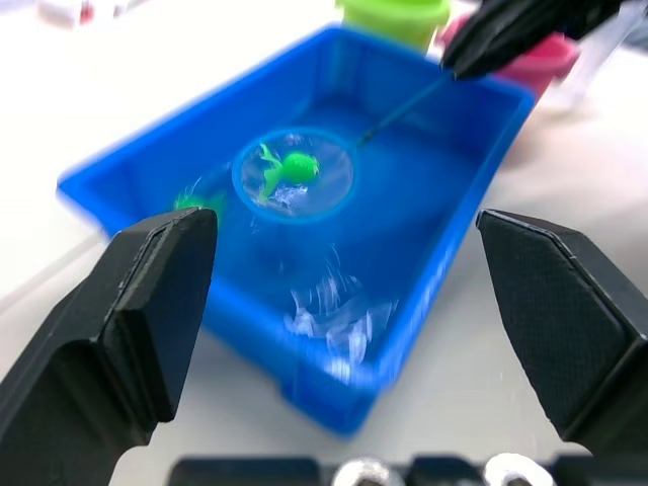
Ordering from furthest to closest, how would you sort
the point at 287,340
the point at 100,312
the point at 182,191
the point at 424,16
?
the point at 424,16, the point at 182,191, the point at 287,340, the point at 100,312

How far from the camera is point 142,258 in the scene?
0.213 ft

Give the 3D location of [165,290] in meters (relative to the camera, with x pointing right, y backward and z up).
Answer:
(-0.025, -0.064, -0.008)

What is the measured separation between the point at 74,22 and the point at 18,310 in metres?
0.438

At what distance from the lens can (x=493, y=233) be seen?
0.092m

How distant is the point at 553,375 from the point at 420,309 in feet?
0.356

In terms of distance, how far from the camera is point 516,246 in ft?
0.268

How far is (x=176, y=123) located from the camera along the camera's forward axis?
0.241m

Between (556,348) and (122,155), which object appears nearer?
(556,348)

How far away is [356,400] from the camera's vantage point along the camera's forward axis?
0.551ft

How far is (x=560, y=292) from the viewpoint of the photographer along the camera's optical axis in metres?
0.068

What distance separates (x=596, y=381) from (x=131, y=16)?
64.6 centimetres

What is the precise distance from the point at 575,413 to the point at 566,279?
2.2cm

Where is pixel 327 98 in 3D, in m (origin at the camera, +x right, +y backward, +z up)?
(0.006, -0.393, 0.142)

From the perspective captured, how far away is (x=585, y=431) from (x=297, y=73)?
1.095 feet

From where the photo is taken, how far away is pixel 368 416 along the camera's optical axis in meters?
0.211

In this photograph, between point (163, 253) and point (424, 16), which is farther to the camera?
point (424, 16)

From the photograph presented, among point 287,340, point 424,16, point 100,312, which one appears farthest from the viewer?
point 424,16

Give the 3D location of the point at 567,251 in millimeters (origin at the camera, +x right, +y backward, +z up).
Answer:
(42, -68, -2)

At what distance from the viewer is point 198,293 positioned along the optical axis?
0.271 feet

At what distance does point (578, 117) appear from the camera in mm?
444

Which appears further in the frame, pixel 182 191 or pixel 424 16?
pixel 424 16

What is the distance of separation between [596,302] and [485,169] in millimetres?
191
